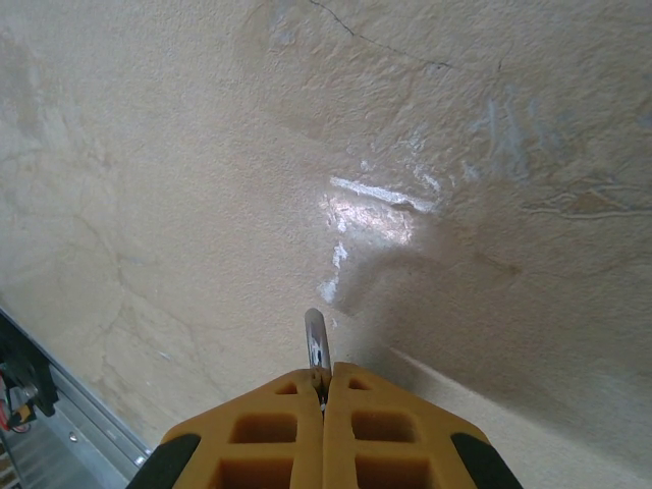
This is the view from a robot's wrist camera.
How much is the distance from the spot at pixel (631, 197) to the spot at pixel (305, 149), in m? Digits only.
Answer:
0.064
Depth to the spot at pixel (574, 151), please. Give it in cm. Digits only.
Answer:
6.5
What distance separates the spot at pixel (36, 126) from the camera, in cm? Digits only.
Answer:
17.0
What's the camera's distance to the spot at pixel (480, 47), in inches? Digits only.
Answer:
2.6
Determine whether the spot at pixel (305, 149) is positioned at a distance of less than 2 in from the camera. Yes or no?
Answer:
No
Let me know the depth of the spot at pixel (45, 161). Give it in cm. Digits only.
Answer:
17.7
